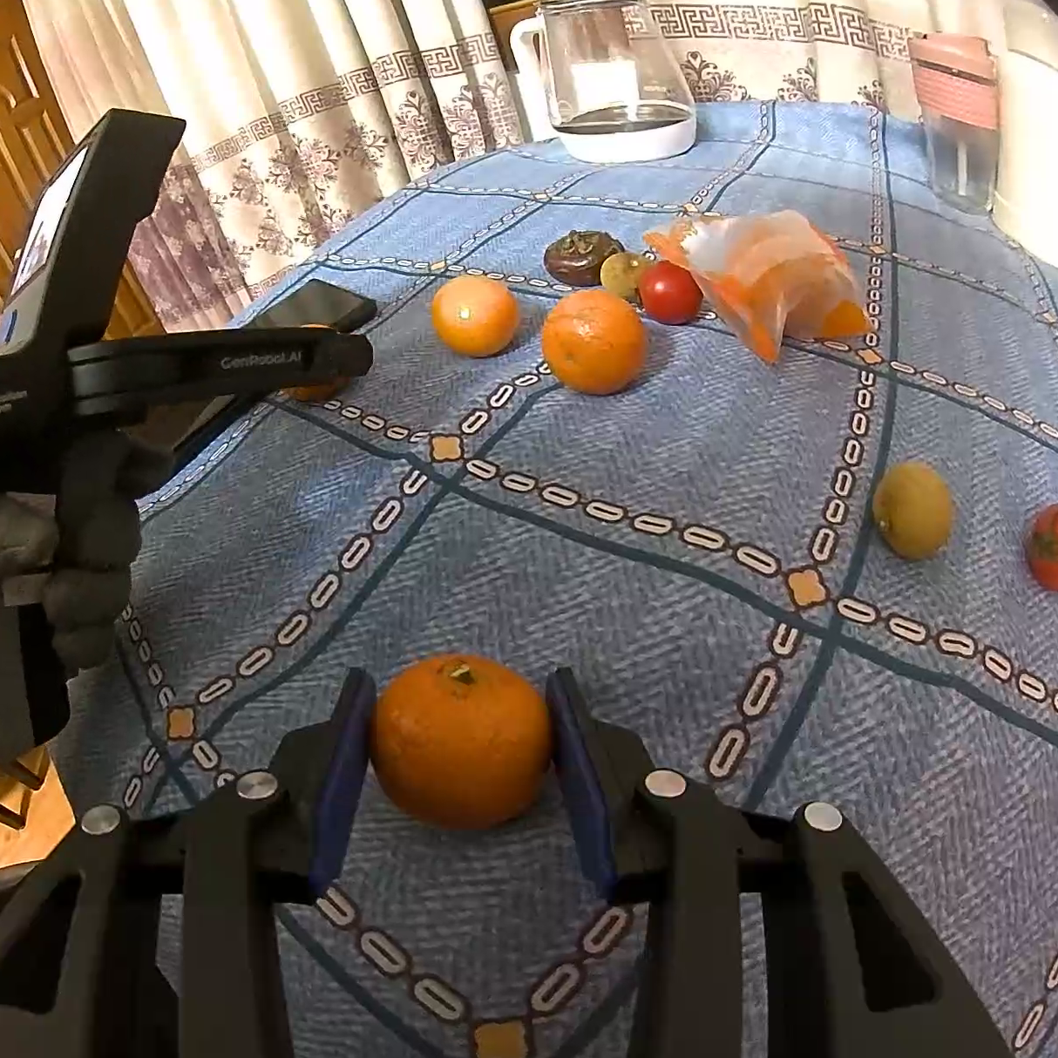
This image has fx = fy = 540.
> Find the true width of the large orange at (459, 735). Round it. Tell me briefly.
The large orange at (459, 735) measures 4 cm across.
